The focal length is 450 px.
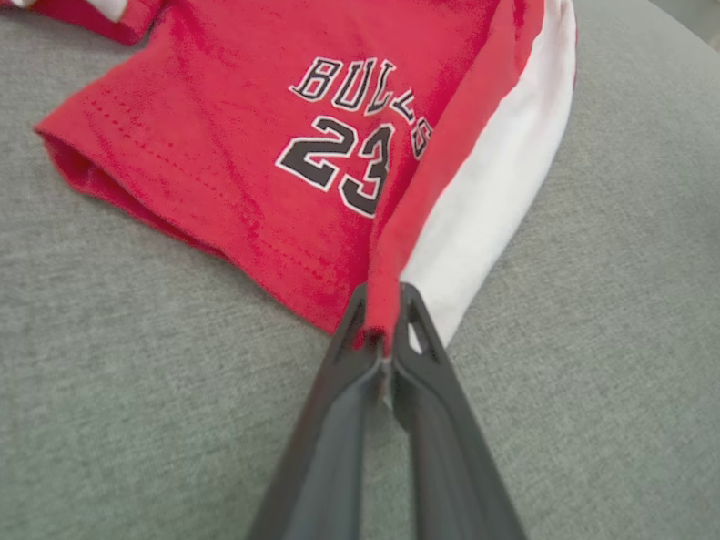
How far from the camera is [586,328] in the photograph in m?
0.148

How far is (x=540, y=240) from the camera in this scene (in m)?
0.160

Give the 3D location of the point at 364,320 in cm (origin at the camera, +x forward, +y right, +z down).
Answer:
(9.2, 0.1, 1.1)

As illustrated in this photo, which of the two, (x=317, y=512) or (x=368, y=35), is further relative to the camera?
(x=368, y=35)

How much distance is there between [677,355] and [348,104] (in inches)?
6.02

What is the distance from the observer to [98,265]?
10.2 centimetres

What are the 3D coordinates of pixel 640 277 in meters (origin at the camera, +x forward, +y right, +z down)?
(0.173, 0.112, 0.003)

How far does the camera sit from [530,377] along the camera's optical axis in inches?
5.13

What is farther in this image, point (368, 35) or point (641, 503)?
point (368, 35)

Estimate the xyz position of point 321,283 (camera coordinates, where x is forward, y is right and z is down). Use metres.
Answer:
(0.117, -0.010, 0.004)

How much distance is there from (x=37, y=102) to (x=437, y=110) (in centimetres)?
12.9

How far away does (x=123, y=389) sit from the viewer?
0.300ft

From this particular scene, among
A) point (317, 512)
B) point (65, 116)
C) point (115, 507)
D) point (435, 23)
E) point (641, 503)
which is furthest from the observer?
point (435, 23)

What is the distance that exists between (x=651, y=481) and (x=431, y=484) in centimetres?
11.1

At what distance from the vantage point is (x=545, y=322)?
14.2cm

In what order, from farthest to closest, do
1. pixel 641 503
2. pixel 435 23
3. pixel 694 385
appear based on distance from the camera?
pixel 435 23 → pixel 694 385 → pixel 641 503

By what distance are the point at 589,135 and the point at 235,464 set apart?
0.215m

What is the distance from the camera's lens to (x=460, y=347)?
12.5 cm

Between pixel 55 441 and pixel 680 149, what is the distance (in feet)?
1.037

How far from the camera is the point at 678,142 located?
0.846ft

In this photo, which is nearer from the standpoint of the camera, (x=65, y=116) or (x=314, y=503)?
(x=314, y=503)

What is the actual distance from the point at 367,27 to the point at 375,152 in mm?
74

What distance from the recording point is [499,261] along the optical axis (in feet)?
0.482
